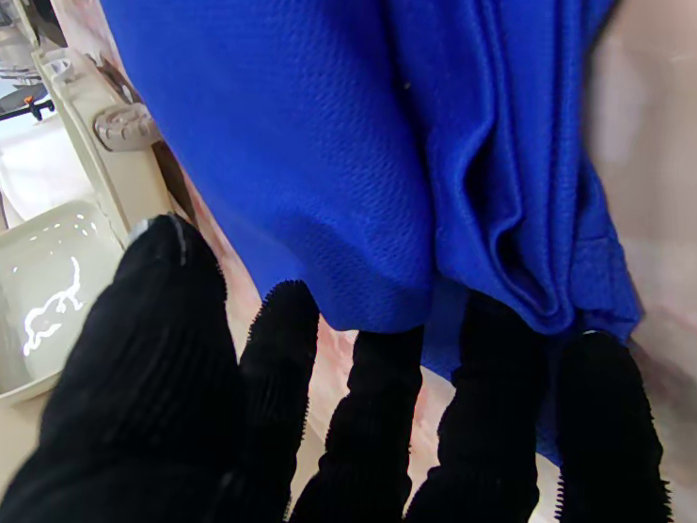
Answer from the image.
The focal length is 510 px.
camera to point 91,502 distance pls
4.6 cm
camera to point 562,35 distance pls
9.4 cm
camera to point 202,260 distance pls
7.5 cm
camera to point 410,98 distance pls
11.6 cm
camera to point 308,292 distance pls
14.3 cm
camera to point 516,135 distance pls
10.4 cm
